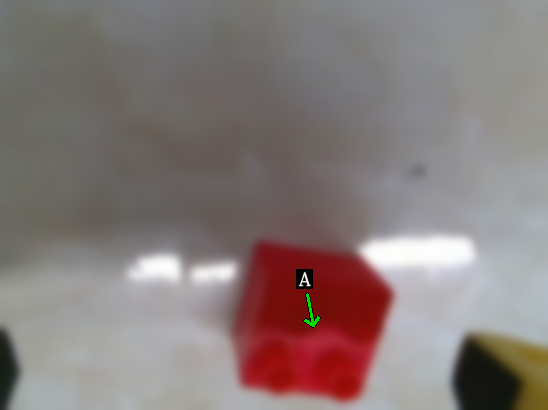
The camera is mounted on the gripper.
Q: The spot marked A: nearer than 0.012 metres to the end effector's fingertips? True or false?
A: false
